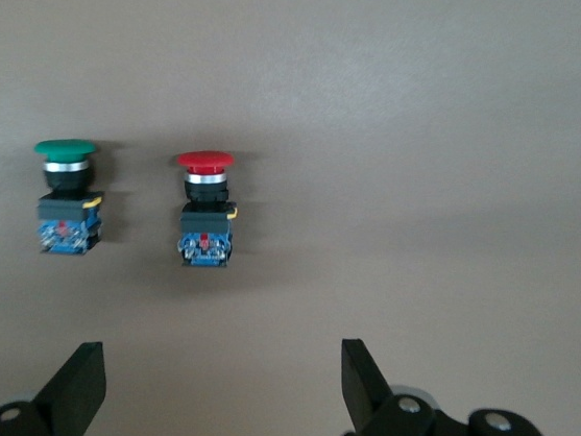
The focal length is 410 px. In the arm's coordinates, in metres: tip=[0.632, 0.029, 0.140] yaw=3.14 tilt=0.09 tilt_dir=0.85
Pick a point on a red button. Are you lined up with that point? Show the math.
Red button: at (206, 214)
Where the gripper would land: (244, 243)
Offset right in the picture ≈ -0.025 m
Offset up in the picture ≈ 0.029 m
Picture right, in the arm's axes = (cos(yaw), sin(yaw)) = (cos(3.14), sin(3.14)) = (-1.000, 0.002)
Picture up, in the arm's axes = (-sin(yaw), cos(yaw)) = (-0.002, -1.000)
Move = offset right * picture right + offset up * picture up = -0.025 * (-1.000, 0.002) + 0.029 * (-0.002, -1.000) = (0.025, -0.029) m
Goal = tip + move = (0.632, 0.029) + (0.025, -0.029) = (0.657, 0.000) m
Distance to move = sqrt(0.025^2 + (-0.029)^2) = 0.038 m
Lined up (within 0.02 m)? 0.038 >= 0.02, so no
